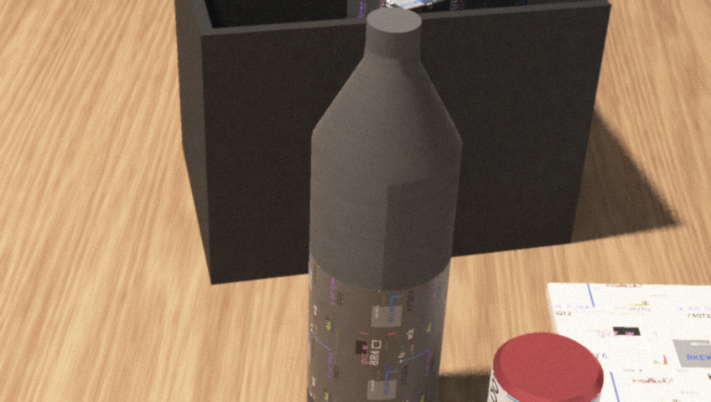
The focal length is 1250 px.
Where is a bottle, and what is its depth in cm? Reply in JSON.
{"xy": [381, 225], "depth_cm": 70.8}
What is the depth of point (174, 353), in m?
0.91
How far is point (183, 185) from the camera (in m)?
1.08
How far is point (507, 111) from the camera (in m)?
0.94
